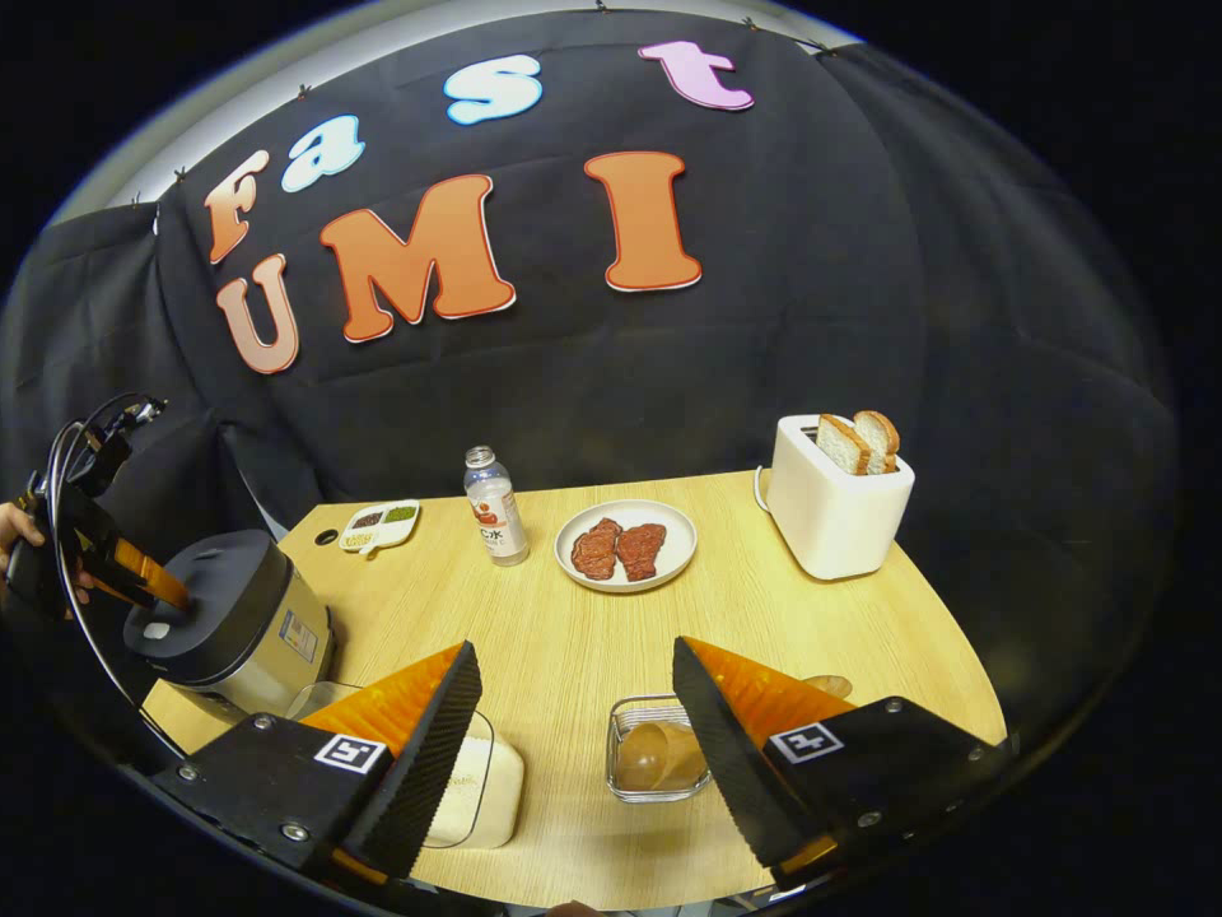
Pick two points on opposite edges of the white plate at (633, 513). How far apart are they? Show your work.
Physical size ~ 20.1 cm
Edges: (555, 546), (695, 546)
Size in pixels = 695 - 555 = 140 px
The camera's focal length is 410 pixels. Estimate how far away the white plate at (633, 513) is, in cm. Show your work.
Depth = focal length * physical size / size in pixels = 410 * 20.1 / 140 = 58.9 cm
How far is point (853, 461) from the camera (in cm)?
37.4
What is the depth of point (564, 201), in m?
0.547
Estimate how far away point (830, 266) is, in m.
0.535
